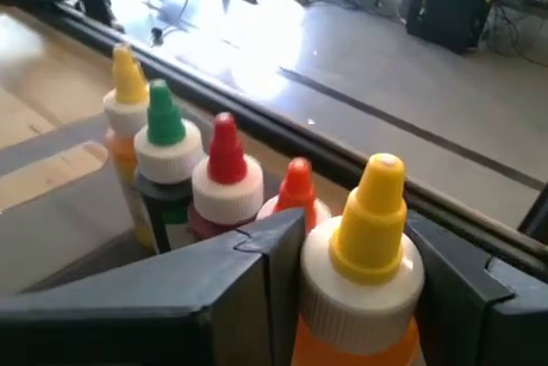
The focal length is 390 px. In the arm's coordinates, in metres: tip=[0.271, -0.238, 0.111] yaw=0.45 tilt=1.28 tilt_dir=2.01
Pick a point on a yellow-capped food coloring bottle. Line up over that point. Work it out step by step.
Yellow-capped food coloring bottle: pixel (368, 255)
Spot straight below the gripper: below the picture
Gap right in the picture ≈ -0.001 m
Gap up in the picture ≈ -0.027 m, ignoring height (the point only appears above the landing spot because of the viewpoint)
Picture right, in the arm's axes = (cos(yaw), sin(yaw)) = (cos(0.45), sin(0.45)) = (0.900, 0.435)
Picture up, in the arm's axes = (-sin(yaw), cos(yaw)) = (-0.435, 0.900)
Move = gap right × picture right + gap up × picture up = -0.001 × (0.900, 0.435) + (-0.027) × (-0.435, 0.900) = (0.011, -0.025) m
Target = tip + move = (0.271, -0.238) + (0.011, -0.025) = (0.282, -0.263) m
Distance to move = √(0.011² + (-0.025)²) = 0.027 m
Lined up already (within 0.02 m)? 0.027 ≥ 0.02, so no
